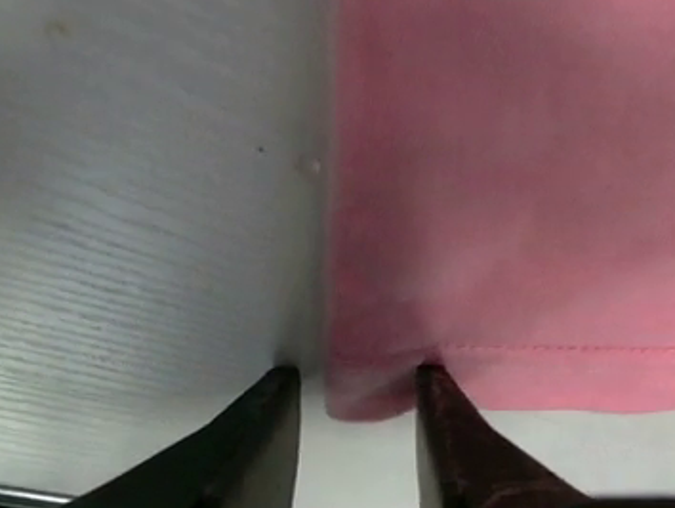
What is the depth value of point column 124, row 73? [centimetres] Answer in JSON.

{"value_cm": 9.1}

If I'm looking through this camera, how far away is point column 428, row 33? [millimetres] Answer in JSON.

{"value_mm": 87}

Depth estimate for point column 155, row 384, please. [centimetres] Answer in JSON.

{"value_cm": 14.8}

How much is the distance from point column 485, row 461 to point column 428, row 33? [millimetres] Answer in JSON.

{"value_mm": 52}

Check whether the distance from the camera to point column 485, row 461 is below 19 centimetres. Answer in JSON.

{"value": true}

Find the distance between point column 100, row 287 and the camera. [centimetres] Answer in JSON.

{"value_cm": 12.4}

